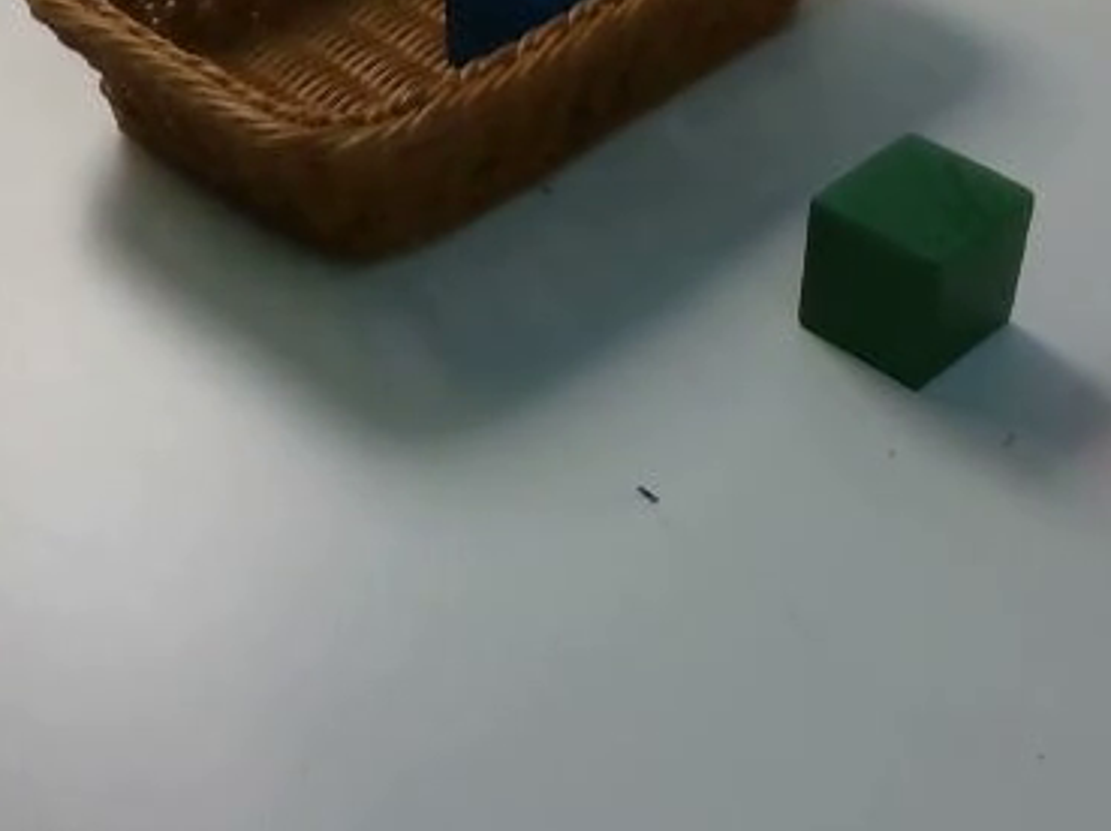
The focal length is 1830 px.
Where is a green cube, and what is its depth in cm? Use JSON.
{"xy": [913, 263], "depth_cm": 55.0}
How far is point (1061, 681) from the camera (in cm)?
50.3
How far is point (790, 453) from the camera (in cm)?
56.5
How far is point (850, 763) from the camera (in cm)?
48.6
